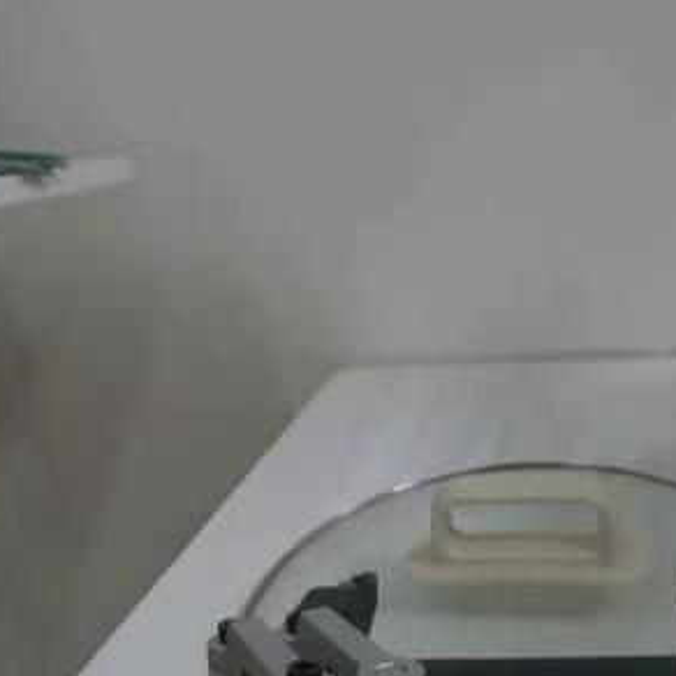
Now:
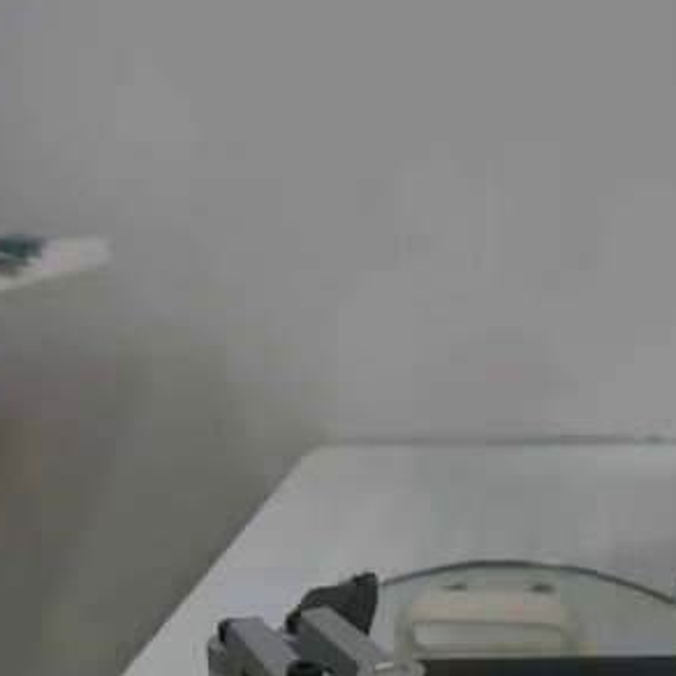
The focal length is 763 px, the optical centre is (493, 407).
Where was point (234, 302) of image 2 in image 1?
[256, 221]
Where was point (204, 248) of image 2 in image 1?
[224, 167]
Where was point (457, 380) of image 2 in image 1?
[480, 297]
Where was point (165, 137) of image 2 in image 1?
[180, 52]
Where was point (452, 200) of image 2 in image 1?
[473, 109]
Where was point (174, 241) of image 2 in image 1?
[194, 161]
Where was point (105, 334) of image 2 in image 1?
[128, 258]
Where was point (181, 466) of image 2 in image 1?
[208, 390]
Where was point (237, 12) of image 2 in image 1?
out of view
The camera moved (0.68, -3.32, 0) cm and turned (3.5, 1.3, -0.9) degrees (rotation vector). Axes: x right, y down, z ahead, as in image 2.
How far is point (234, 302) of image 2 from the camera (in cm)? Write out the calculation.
Match in image 1: (256, 221)
Lens distortion: small
Without the rotation = (256, 221) rotated by (-3.5, -1.3, 0.9) degrees = (243, 265)
Shift in y = 265 − 302 = -37 px
Pixels from centre = 265 − 407 = -142 px
Depth = (focal length × move down − pixels from centre × move ahead) ÷ shift = (763 × (-3.32) − (-142) × 0) ÷ (-37) = (-2533.16 − 0) ÷ (-37) = -2533.16 ÷ (-37) = 68.5 cm
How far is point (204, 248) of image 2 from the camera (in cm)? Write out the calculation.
Match in image 1: (224, 167)
Lens distortion: small
Without the rotation = (224, 167) rotated by (-3.5, -1.3, 0.9) degrees = (213, 211)
Shift in y = 211 − 248 = -37 px
Pixels from centre = 211 − 407 = -196 px
Depth = (focal length × move down − pixels from centre × move ahead) ÷ shift = (763 × (-3.32) − (-196) × 0) ÷ (-37) = (-2533.16 − 0) ÷ (-37) = -2533.16 ÷ (-37) = 68.5 cm
